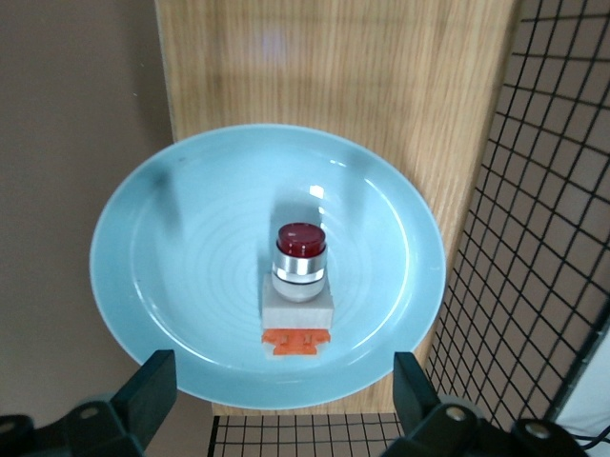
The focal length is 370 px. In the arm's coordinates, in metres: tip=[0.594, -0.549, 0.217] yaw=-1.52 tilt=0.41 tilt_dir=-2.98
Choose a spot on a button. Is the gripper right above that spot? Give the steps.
Button: pixel (300, 276)
Going straight down, the gripper lands at: (284, 326)
Offset right in the picture: about 0.009 m
Offset up in the picture: about 0.030 m
Picture right, in the arm's axes = (cos(yaw), sin(yaw)) = (cos(-1.52), sin(-1.52)) = (0.051, -0.999)
Picture up, in the arm's axes = (-sin(yaw), cos(yaw)) = (0.999, 0.051)
Move = offset right * picture right + offset up * picture up = 0.009 * (0.051, -0.999) + 0.030 * (0.999, 0.051) = (0.030, -0.007) m
Goal = tip + move = (0.594, -0.549) + (0.030, -0.007) = (0.624, -0.556) m
Length of the move = sqrt(0.030^2 + (-0.007)^2) = 0.031 m
Lined up (within 0.02 m)? 0.031 >= 0.02, so no
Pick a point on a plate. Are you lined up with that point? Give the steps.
Plate: pixel (182, 276)
Going straight down, the gripper lands at: (284, 326)
Offset right in the picture: about -0.057 m
Offset up in the picture: about 0.013 m
Picture right, in the arm's axes = (cos(yaw), sin(yaw)) = (cos(-1.52), sin(-1.52)) = (0.051, -0.999)
Picture up, in the arm's axes = (-sin(yaw), cos(yaw)) = (0.999, 0.051)
Move = offset right * picture right + offset up * picture up = -0.057 * (0.051, -0.999) + 0.013 * (0.999, 0.051) = (0.010, 0.058) m
Goal = tip + move = (0.594, -0.549) + (0.010, 0.058) = (0.604, -0.491) m
Length of the move = sqrt(0.010^2 + 0.058^2) = 0.059 m
Lined up (within 0.02 m)? 0.059 >= 0.02, so no
